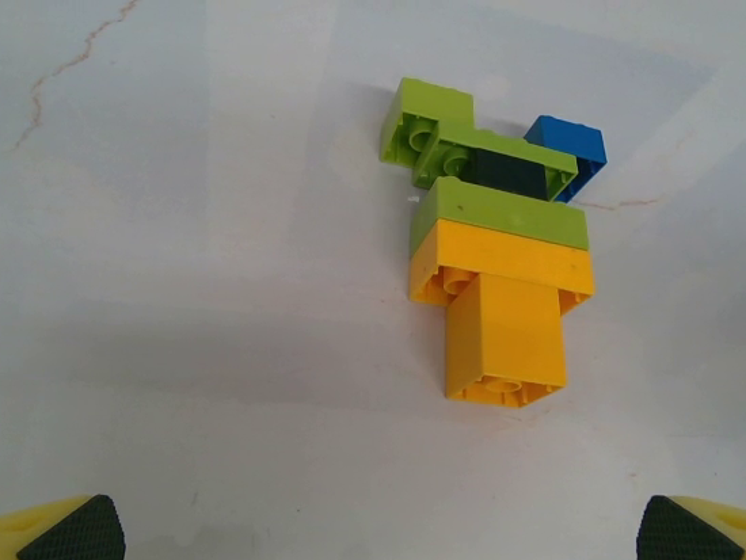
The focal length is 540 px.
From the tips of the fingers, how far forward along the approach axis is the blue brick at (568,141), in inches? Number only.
6.7
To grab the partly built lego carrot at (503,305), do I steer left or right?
right
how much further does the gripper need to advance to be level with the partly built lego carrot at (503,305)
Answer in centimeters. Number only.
10.0
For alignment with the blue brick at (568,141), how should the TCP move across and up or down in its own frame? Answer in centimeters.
right 8.2, up 4.4
